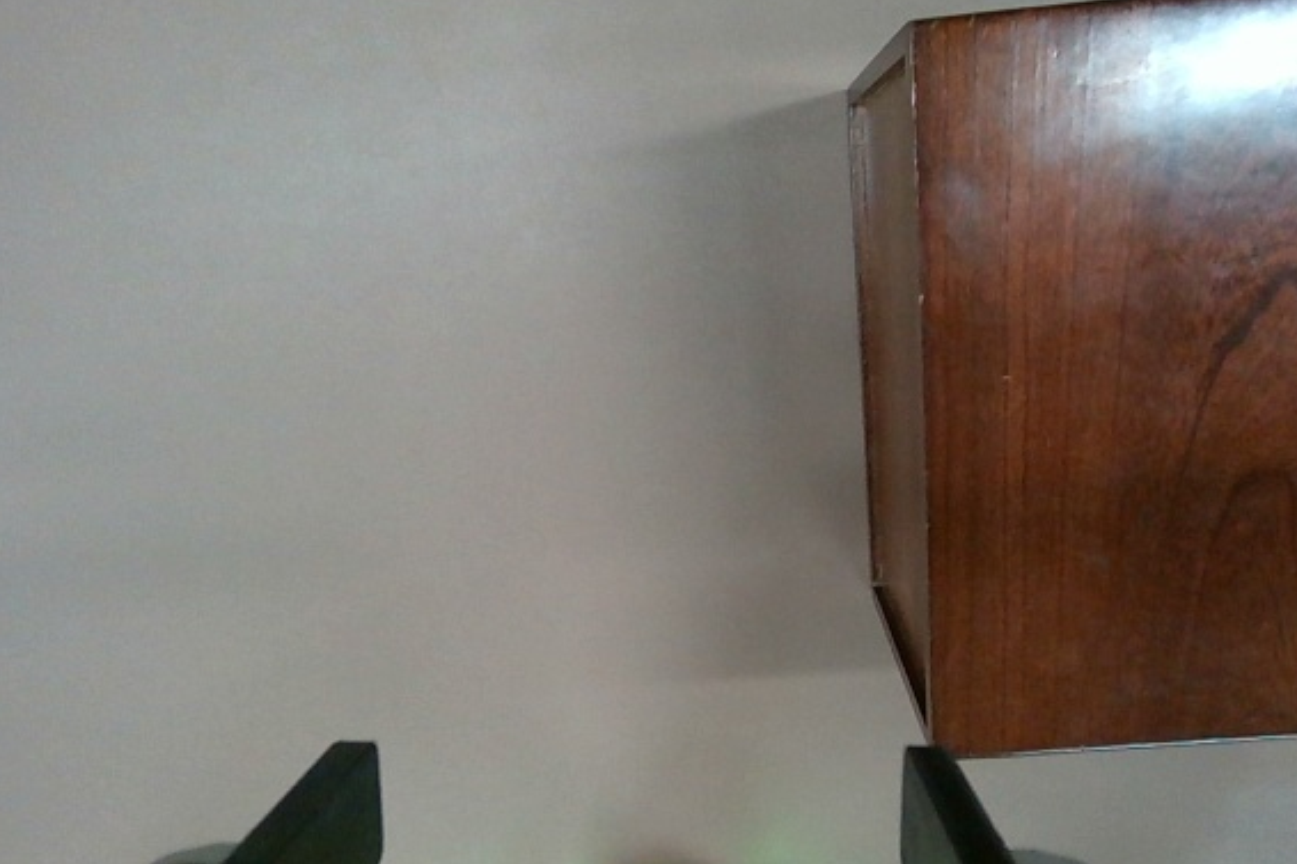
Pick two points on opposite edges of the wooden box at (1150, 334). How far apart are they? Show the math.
Real size: about 33.8 cm
Opposite edges: (1133, 1), (1171, 738)
Apparent size = sqrt((1171 - 1133)^2 + (738 - 1)^2) = 738 px
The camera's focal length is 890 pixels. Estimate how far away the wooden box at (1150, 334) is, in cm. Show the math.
Depth = focal length * real size / apparent size = 890 * 33.8 / 738 = 40.8 cm
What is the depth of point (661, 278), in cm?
59.9
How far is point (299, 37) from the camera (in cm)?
56.9
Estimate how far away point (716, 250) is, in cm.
59.3
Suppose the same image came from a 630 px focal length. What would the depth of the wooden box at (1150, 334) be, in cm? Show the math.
Depth = focal length * real size / apparent size = 630 * 33.8 / 738 = 28.9 cm
